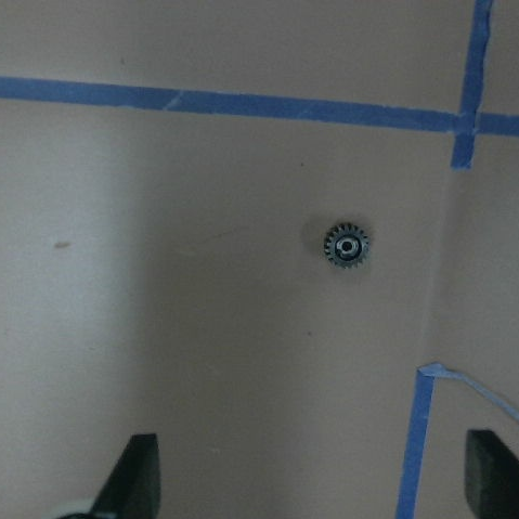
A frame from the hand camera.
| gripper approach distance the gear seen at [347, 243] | 3.7 inches |
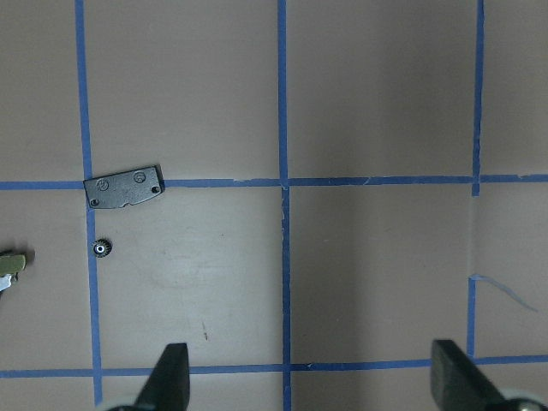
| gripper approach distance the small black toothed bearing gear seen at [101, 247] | 12.8 inches |
